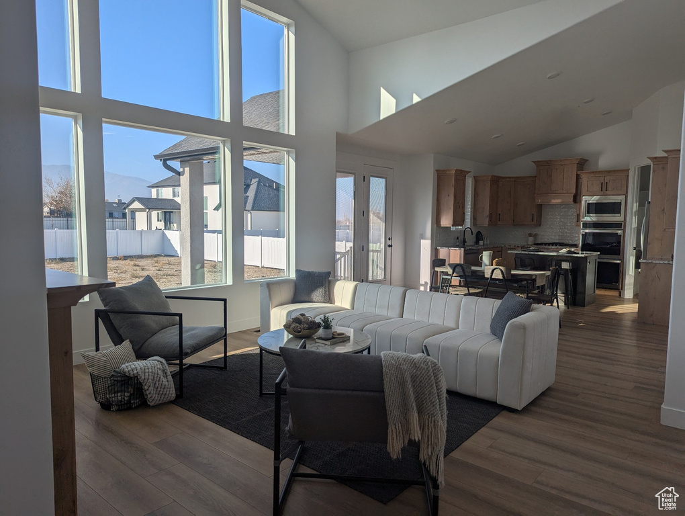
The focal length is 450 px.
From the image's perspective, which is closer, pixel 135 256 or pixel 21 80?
pixel 21 80

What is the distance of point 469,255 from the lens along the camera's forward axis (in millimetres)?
9523

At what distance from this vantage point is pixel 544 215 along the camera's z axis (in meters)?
10.9

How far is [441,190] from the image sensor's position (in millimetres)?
9359

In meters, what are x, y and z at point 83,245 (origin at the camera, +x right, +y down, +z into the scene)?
(-2.56, -0.12, 4.50)

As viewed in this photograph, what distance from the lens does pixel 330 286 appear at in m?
5.46

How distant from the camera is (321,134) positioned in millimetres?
6871

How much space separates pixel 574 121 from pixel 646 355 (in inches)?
219

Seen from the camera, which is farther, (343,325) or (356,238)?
(356,238)

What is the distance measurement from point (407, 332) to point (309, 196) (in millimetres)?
3366

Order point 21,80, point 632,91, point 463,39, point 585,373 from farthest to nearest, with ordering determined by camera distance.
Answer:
point 632,91 → point 463,39 → point 585,373 → point 21,80

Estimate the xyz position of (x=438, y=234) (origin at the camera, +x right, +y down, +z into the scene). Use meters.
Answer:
(2.01, -0.49, 9.54)

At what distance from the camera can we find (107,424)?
10.3 feet

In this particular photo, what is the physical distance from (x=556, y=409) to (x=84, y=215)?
4.56m

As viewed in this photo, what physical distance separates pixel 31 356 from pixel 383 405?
55.1 inches

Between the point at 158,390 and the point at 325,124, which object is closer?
the point at 158,390

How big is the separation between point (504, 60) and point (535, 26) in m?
0.49

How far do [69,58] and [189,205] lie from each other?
190 cm

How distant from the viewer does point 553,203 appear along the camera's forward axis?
34.2ft

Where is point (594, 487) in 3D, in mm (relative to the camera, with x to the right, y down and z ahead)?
(1337, 1219, 2418)

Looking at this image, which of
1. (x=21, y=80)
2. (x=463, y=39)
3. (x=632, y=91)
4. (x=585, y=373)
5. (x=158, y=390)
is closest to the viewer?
(x=21, y=80)

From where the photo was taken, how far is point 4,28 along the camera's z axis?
125 centimetres

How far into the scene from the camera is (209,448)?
9.29ft
